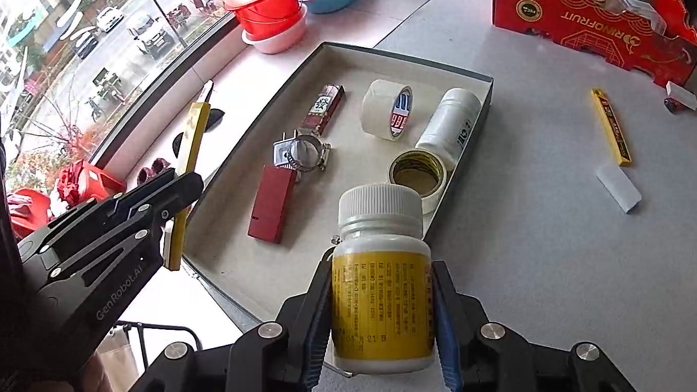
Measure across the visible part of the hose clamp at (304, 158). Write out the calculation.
Actual size ≈ 3.8 cm
Edge pixels: (298, 171), (316, 136)
Apparent size = sqrt((316 - 298)^2 + (171 - 136)^2) = 39 px
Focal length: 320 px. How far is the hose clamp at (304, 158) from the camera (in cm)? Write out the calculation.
Distance from the camera = focal length * actual size / apparent size = 320 * 3.8 / 39 = 31.2 cm
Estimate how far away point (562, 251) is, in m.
0.234
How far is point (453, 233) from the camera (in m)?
0.259
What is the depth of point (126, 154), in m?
1.117
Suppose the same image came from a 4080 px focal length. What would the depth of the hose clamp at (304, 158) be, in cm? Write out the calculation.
Distance from the camera = focal length * actual size / apparent size = 4080 * 3.8 / 39 = 397.5 cm
